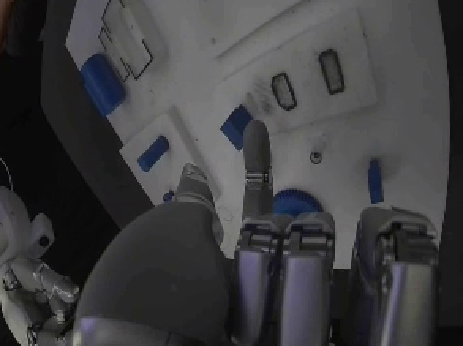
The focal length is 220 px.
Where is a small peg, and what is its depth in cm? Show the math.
Position in the image: (234, 125)
Edges: (230, 141), (241, 107)
Apparent span = sqrt((241 - 230)^2 + (141 - 107)^2) = 36 px
Actual span: about 2.6 cm
Distance = focal length * actual span / apparent span = 220 * 2.6 / 36 = 15.9 cm
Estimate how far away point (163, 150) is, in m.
0.242
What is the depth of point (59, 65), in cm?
31.6
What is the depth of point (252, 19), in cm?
12.9
